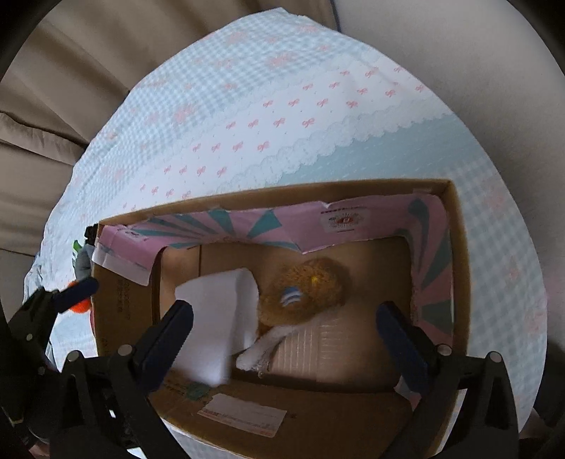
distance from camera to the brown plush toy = 159 mm.
